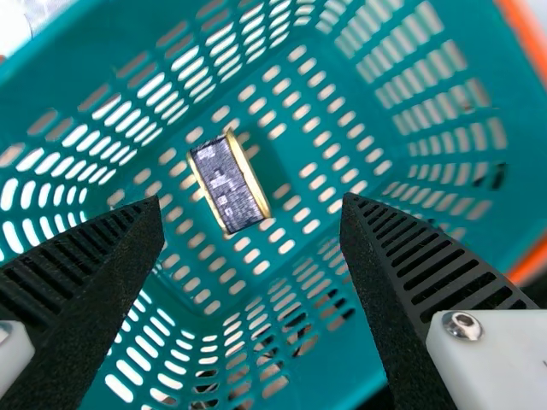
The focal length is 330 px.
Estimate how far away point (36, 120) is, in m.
0.203
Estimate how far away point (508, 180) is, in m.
0.239
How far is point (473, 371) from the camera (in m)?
0.059
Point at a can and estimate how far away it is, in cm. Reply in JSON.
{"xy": [228, 181], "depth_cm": 32.1}
